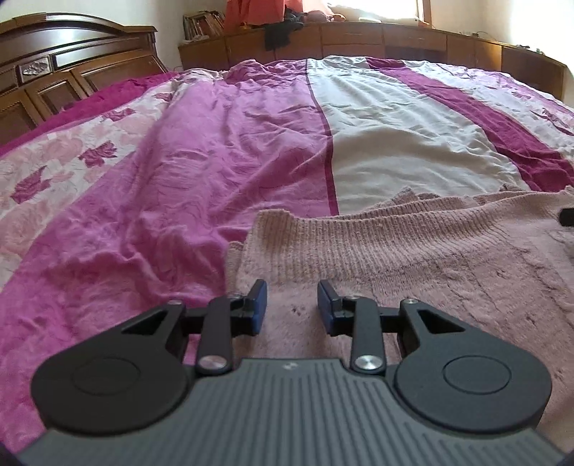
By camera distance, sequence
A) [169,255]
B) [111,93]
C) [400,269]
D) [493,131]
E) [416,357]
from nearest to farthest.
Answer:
[416,357], [400,269], [169,255], [493,131], [111,93]

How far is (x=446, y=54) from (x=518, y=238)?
2464 mm

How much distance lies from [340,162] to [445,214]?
0.149 meters

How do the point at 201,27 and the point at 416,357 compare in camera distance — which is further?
the point at 201,27

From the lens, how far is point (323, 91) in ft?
2.116

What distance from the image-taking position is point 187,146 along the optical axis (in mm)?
378

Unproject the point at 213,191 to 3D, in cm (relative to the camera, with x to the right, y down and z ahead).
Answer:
(-8.6, -3.3, 28.8)

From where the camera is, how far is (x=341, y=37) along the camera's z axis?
1781 mm

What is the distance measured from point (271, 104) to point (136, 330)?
58.2 cm

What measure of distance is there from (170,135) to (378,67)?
3.262 ft

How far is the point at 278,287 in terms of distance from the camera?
7.21 inches

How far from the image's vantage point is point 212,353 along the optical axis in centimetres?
6.4

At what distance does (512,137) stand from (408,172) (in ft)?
1.049

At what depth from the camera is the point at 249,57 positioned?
187.8 cm

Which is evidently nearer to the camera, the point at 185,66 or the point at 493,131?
the point at 493,131

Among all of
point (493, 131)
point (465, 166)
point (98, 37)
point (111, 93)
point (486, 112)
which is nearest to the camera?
point (465, 166)

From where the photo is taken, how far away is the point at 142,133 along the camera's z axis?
1.762ft

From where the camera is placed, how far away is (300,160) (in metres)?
0.337

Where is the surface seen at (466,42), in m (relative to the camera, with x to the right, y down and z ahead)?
(1.575, -1.603, 1.597)

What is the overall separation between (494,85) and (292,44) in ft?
5.271

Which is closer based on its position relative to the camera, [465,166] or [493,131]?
[465,166]

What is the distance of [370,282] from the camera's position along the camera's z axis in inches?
7.14

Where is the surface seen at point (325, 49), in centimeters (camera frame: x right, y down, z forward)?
(28.4, -139.6, 183.4)
